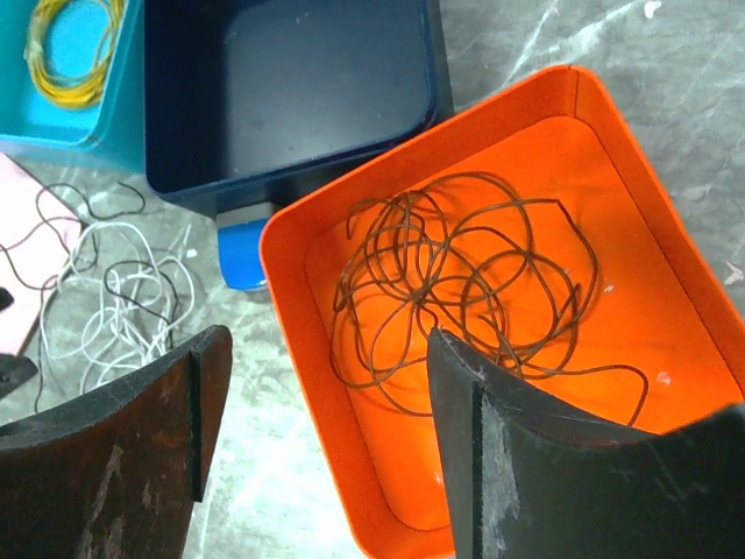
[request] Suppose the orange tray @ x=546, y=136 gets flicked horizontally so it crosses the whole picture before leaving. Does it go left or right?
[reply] Left
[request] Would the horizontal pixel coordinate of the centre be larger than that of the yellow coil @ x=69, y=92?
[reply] Yes
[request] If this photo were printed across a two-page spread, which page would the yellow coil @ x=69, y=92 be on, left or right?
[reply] Left
